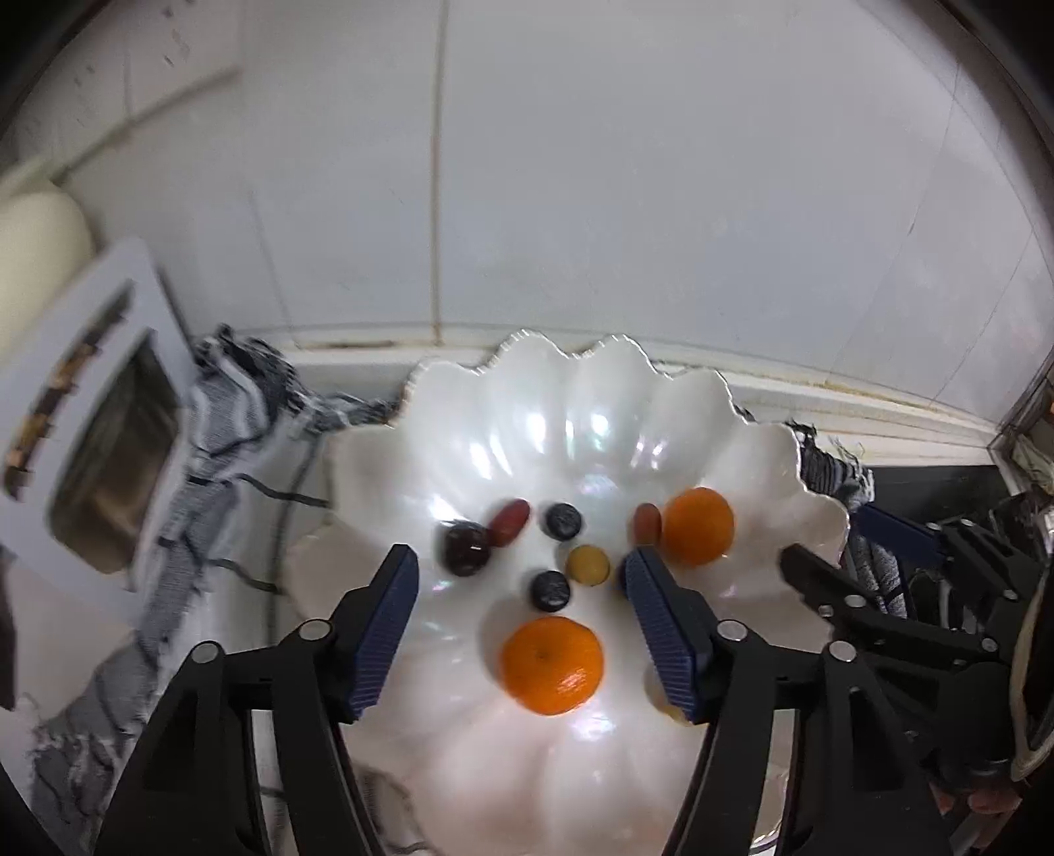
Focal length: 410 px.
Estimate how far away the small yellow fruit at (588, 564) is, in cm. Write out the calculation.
True span ≈ 2.1 cm
Opposite edges: (582, 584), (595, 546)
Apparent span = √((595 - 582)² + (584 - 546)²) = 40 px
Distance from the camera = focal length × true span / apparent span = 410 × 2.1 / 40 = 21.5 cm
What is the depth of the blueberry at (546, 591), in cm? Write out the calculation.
True span ≈ 2.2 cm
Opposite edges: (527, 591), (570, 591)
Apparent span = 570 - 527 = 43 px
Distance from the camera = focal length × true span / apparent span = 410 × 2.2 / 43 = 21.0 cm
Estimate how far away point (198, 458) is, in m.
0.202
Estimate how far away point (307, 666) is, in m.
0.061
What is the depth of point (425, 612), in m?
0.185
